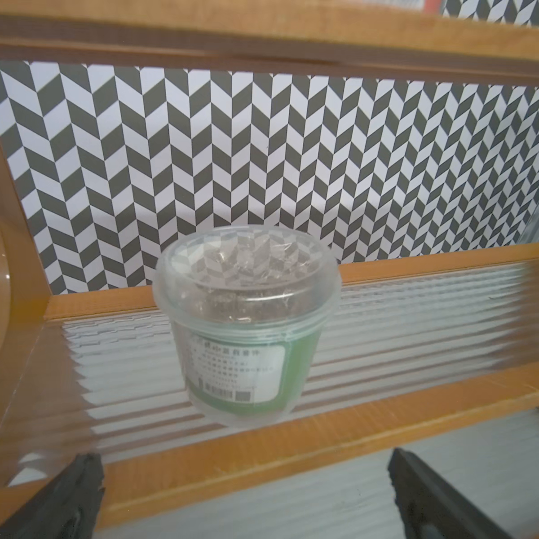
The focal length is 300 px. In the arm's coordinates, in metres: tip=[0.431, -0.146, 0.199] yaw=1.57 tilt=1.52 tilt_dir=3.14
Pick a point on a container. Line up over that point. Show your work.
Container: pixel (244, 335)
Where the gripper would land: (231, 500)
Gap right in the image ≈ 0.004 m
Gap up in the image ≈ 0.024 m
Image right, in the arm's axes = (cos(yaw), sin(yaw)) = (cos(1.57), sin(1.57)) = (0.001, 1.000)
Image up, in the arm's axes = (-sin(yaw), cos(yaw)) = (-1.000, 0.001)
Move = gap right · image right + gap up · image up = 0.004 · (0.001, 1.000) + 0.024 · (-1.000, 0.001) = (-0.024, 0.004) m
Goal = tip + move = (0.431, -0.146) + (-0.024, 0.004) = (0.407, -0.142) m
Distance to move = √((-0.024)² + 0.004²) = 0.024 m
Lined up before moving (within 0.02 m)? 0.024 ≥ 0.02, so no
